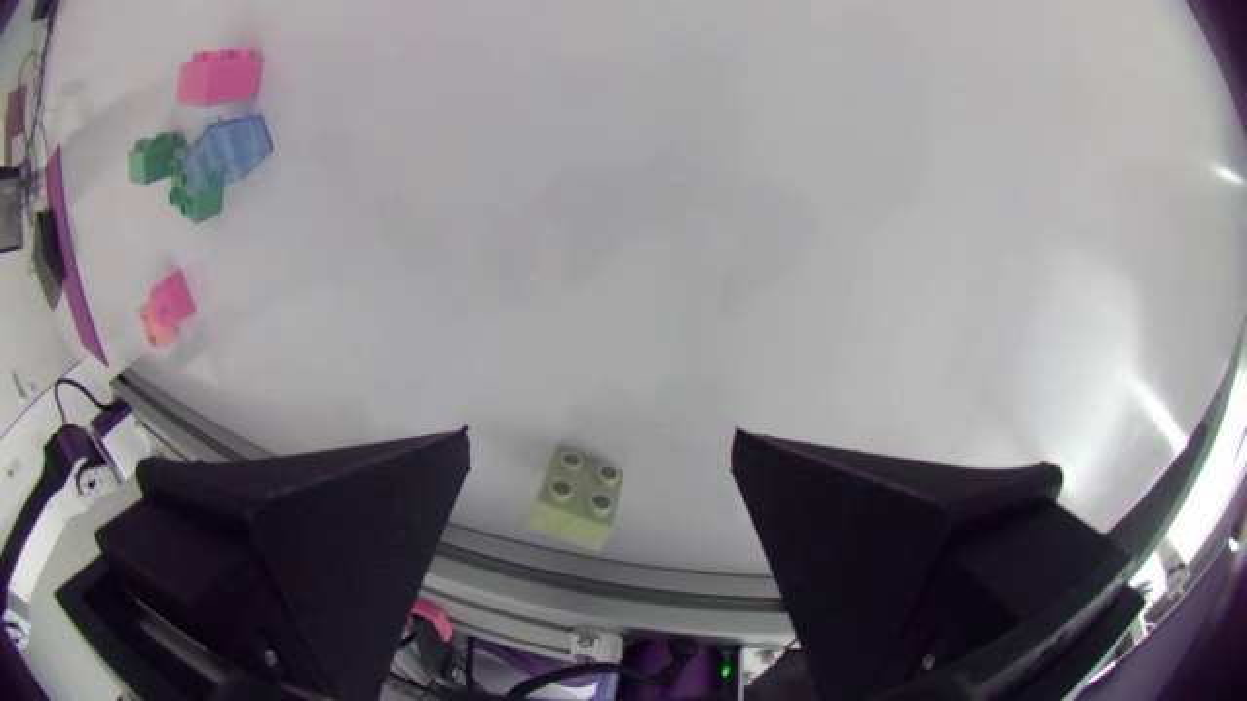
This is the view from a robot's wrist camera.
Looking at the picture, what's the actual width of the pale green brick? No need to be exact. 0.03 metres
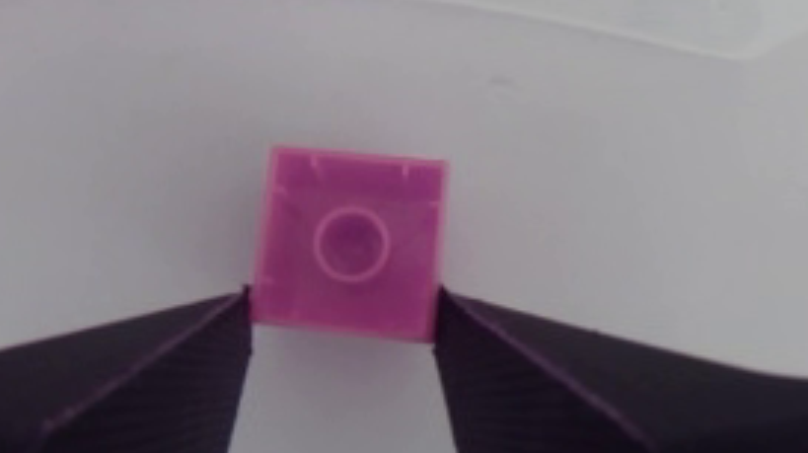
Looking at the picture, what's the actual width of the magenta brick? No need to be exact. 0.03 metres
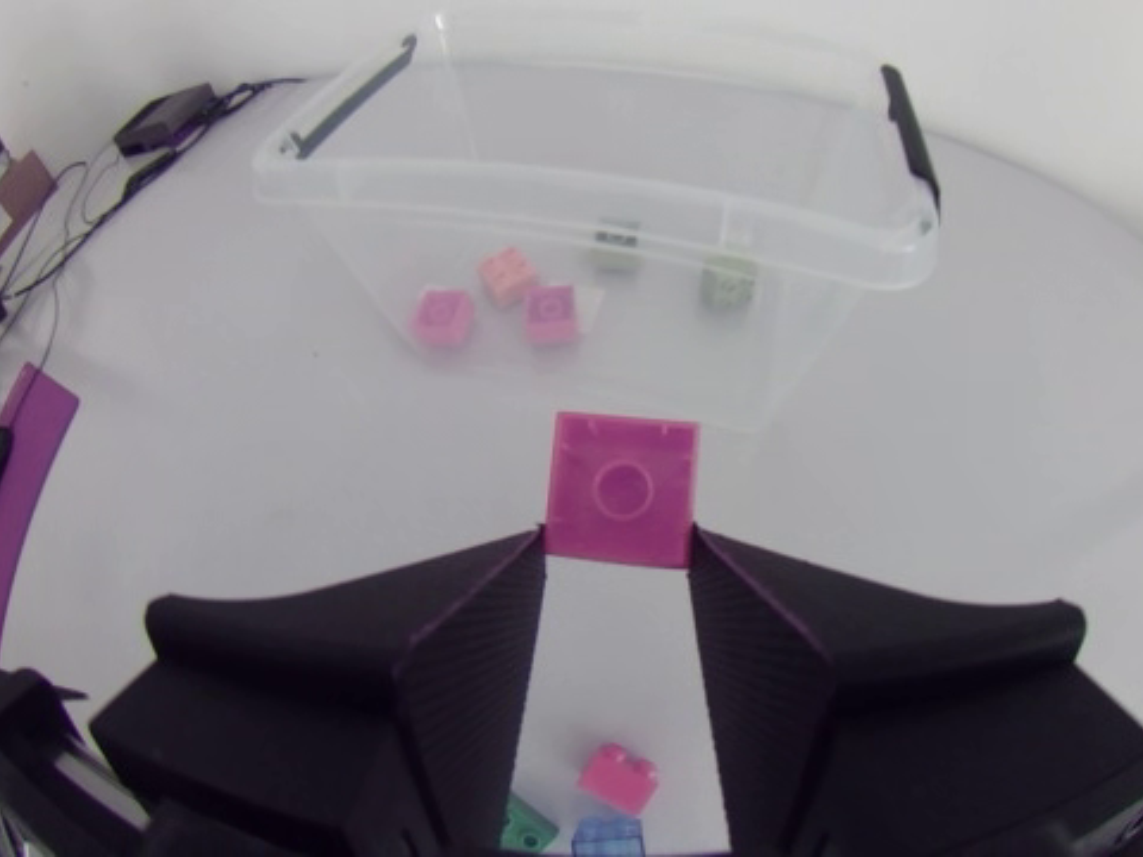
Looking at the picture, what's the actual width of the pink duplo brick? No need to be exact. 0.03 metres
